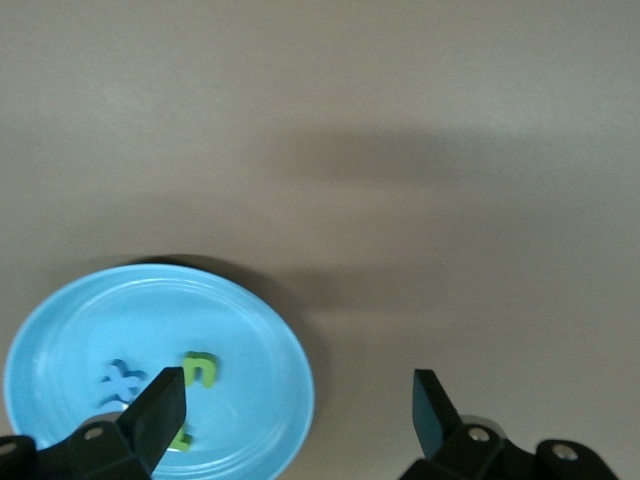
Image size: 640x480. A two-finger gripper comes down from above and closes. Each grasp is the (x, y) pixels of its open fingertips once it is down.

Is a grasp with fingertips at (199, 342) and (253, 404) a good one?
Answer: No

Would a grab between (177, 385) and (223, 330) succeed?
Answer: Yes

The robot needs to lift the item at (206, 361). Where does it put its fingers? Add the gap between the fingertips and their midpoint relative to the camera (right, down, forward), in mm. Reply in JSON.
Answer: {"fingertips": [[184, 375], [229, 352]], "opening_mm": 37, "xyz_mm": [-83, 85, 274]}

